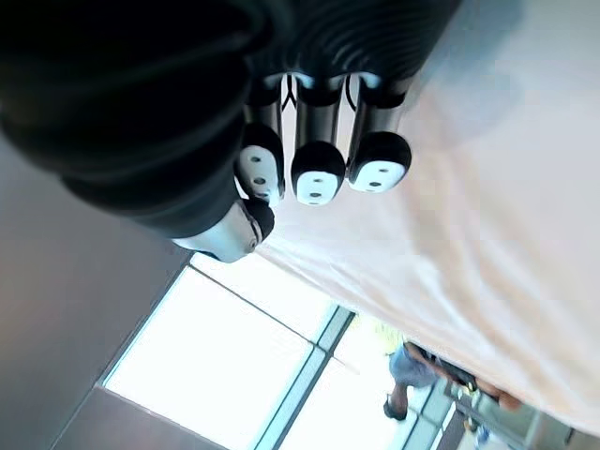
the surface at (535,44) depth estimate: 3.7 inches
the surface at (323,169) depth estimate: 3.9 inches
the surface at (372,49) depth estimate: 2.4 inches
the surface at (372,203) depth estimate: 9.2 inches
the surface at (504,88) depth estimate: 4.4 inches
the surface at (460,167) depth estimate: 6.1 inches
